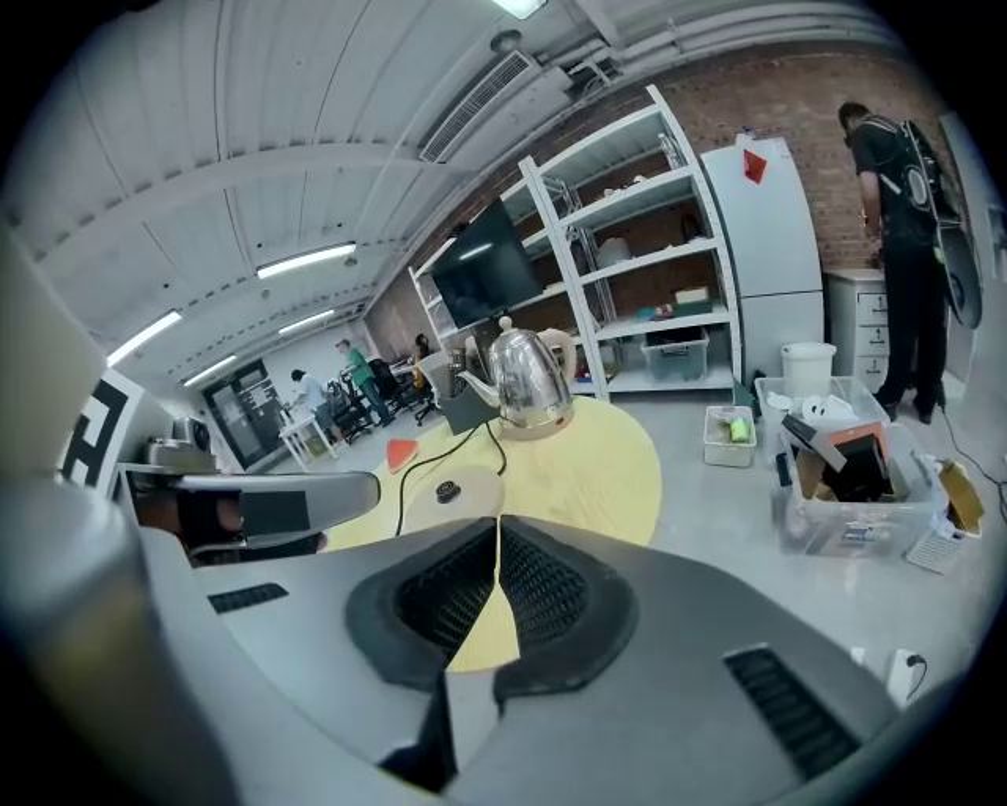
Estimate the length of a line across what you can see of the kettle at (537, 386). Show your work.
True span ~ 19.3 cm
Endpoints: (490, 350), (571, 412)
Span in pixels = sqrt((571 - 490)**2 + (412 - 350)**2) = 102 px
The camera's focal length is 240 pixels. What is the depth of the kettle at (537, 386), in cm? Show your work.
Distance = focal length * true span / span in pixels = 240 * 19.3 / 102 = 45.4 cm
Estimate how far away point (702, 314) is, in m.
1.151
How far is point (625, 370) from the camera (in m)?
1.920
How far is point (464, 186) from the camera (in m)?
2.200
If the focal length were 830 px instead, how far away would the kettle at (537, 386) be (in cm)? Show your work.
Distance = focal length * true span / span in pixels = 830 * 19.3 / 102 = 157.0 cm
